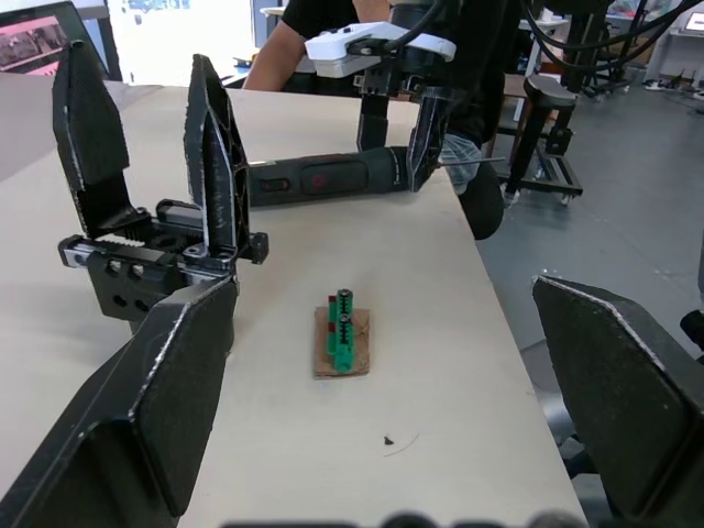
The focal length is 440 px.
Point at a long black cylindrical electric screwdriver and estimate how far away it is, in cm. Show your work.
Pixel: (375, 171)
Opposite edges: (326, 156), (330, 197)
Size in the image = √((330 − 326)² + (197 − 156)²) = 41 px
Real size ≈ 3.3 cm
Depth = focal length × real size / size in the image = 440 × 3.3 / 41 = 35.4 cm
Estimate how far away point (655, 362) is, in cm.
6.5
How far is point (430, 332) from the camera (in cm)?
24.0
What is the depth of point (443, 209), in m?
0.356
